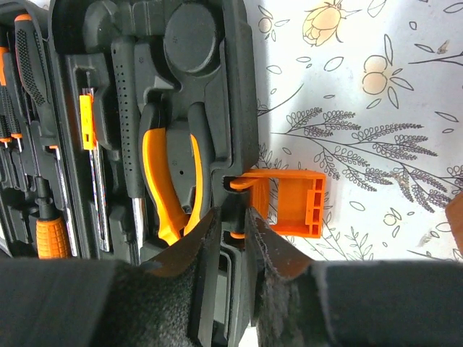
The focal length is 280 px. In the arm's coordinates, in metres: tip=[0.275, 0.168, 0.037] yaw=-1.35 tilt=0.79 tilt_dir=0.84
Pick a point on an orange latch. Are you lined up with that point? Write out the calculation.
Orange latch: pixel (301, 187)
Going straight down, the gripper lands at: (232, 212)
Offset right in the picture ≈ 0.027 m
Offset up in the picture ≈ 0.010 m
Picture right, in the arm's axes = (cos(yaw), sin(yaw)) = (cos(-1.35), sin(-1.35)) = (0.219, -0.976)
Picture up, in the arm's axes = (-sin(yaw), cos(yaw)) = (0.976, 0.219)
Move = offset right × picture right + offset up × picture up = 0.027 × (0.219, -0.976) + 0.010 × (0.976, 0.219) = (0.016, -0.024) m
New position = tip + move = (0.275, 0.168) + (0.016, -0.024) = (0.291, 0.144) m
Length of the move = √(0.016² + (-0.024)²) = 0.029 m
Lined up (within 0.02 m)? 0.029 ≥ 0.02, so no
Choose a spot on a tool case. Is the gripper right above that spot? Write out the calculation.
Tool case: pixel (177, 57)
Going straight down, the gripper lands at: (232, 212)
Offset right in the picture ≈ -0.042 m
Offset up in the picture ≈ 0.081 m
Picture right, in the arm's axes = (cos(yaw), sin(yaw)) = (cos(-1.35), sin(-1.35)) = (0.219, -0.976)
Picture up, in the arm's axes = (-sin(yaw), cos(yaw)) = (0.976, 0.219)
Move = offset right × picture right + offset up × picture up = -0.042 × (0.219, -0.976) + 0.081 × (0.976, 0.219) = (0.070, 0.059) m
New position = tip + move = (0.275, 0.168) + (0.070, 0.059) = (0.345, 0.227) m
Length of the move = √(0.070² + 0.059²) = 0.092 m
Lined up (within 0.02 m)? 0.092 ≥ 0.02, so no
